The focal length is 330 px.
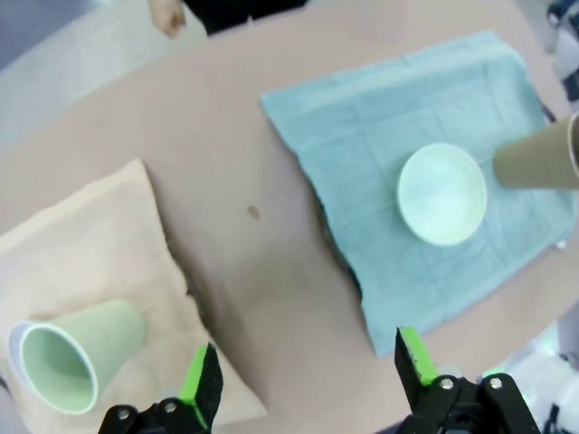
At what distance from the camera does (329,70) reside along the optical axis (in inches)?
15.50

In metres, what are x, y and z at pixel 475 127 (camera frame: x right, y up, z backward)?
(0.261, 0.131, -0.385)

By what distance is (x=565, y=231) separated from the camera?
1.217 feet

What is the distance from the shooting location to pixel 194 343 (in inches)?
13.95

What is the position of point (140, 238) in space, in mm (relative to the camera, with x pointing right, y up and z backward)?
(-163, -16, -347)

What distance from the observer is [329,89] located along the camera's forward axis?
0.387 metres

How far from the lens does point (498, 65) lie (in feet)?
1.222

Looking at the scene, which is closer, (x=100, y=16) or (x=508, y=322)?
(x=508, y=322)

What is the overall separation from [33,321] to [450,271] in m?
0.540

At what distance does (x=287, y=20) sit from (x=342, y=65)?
97mm

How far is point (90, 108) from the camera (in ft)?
1.126

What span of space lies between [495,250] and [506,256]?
0.021 metres

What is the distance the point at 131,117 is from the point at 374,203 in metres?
0.311

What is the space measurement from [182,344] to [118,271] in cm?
11.1

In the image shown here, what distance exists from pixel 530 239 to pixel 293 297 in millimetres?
346

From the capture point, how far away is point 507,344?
1.366 feet

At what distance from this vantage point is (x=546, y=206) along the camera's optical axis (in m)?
0.373

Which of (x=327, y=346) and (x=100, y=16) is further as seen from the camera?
(x=100, y=16)

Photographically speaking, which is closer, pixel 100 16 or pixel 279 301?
pixel 279 301

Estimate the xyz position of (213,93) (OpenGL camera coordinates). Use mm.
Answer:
(-85, 158, -370)

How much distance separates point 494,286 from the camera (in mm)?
383
